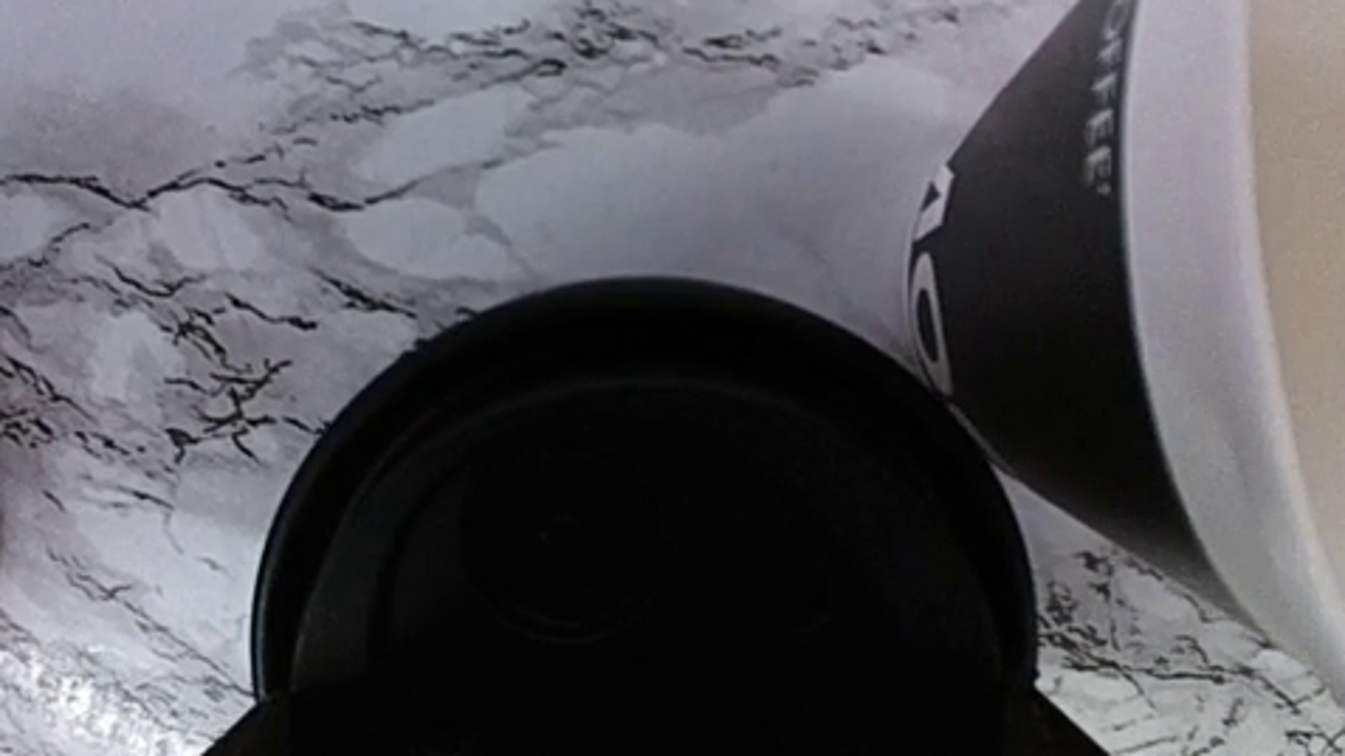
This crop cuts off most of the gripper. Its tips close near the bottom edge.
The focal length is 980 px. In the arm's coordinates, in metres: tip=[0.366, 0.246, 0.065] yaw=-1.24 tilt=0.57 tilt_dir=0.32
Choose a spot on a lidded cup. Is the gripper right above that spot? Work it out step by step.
Lidded cup: pixel (641, 610)
Going straight down, the gripper lands at: (647, 752)
Offset right in the image ≈ 0.000 m
Offset up in the image ≈ 0.018 m
Image right, in the arm's axes = (cos(yaw), sin(yaw)) = (cos(-1.24), sin(-1.24)) = (0.325, -0.946)
Image up, in the arm's axes = (-sin(yaw), cos(yaw)) = (0.946, 0.325)
Move = offset right × image right + offset up × image up = 0.000 × (0.325, -0.946) + 0.018 × (0.946, 0.325) = (0.017, 0.006) m
Goal = tip + move = (0.366, 0.246) + (0.017, 0.006) = (0.383, 0.252) m
Distance to move = √(0.017² + 0.006²) = 0.018 m
Lined up (within 0.02 m)? 0.018 < 0.02, so yes
